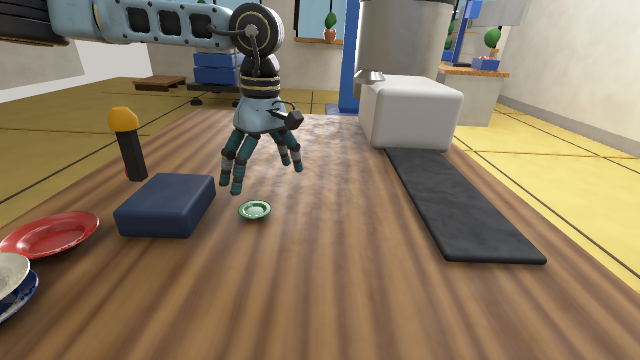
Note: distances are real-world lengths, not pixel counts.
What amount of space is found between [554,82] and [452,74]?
7.241ft

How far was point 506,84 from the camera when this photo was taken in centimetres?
596.1

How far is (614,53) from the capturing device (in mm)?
3822

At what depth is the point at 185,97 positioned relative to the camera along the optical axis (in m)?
5.107

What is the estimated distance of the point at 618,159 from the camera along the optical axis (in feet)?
11.162

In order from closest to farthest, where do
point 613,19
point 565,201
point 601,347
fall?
point 601,347 → point 565,201 → point 613,19

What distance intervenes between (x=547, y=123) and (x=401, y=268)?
5881 mm

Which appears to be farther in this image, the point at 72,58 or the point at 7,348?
the point at 72,58

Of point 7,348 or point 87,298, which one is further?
point 87,298

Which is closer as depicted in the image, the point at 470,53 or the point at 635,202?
the point at 635,202

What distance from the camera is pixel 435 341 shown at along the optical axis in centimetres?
31.7

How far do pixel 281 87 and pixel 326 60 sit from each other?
1.174m

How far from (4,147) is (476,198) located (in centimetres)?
411.4

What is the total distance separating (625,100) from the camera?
3.662 m

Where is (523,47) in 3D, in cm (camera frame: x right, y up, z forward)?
(399.4, 260.0, 551.6)

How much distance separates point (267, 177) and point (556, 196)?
9.431 feet

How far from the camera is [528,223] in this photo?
0.536m

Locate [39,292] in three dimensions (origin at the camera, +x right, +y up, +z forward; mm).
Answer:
(-346, -139, 346)

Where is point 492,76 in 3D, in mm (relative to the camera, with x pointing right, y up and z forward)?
(2470, 1482, 4025)

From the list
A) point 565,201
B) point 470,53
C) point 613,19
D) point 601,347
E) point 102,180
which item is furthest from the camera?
point 470,53

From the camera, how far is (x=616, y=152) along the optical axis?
3631 mm

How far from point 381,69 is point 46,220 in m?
1.671

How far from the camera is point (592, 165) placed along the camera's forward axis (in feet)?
10.443
